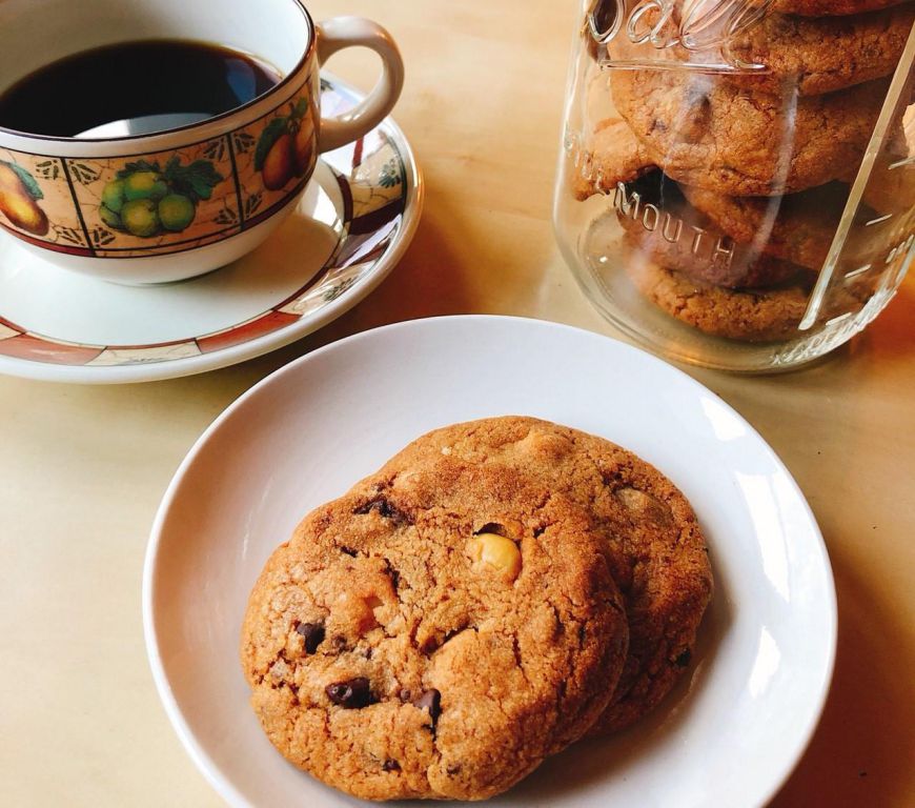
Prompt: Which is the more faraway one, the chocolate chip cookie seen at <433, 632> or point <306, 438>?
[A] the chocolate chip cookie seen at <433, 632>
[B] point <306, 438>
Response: B

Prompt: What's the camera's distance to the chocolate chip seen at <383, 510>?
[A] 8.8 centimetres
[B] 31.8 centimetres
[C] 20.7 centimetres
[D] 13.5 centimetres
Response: B

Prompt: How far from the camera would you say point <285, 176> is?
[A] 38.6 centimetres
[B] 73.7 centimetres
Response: A

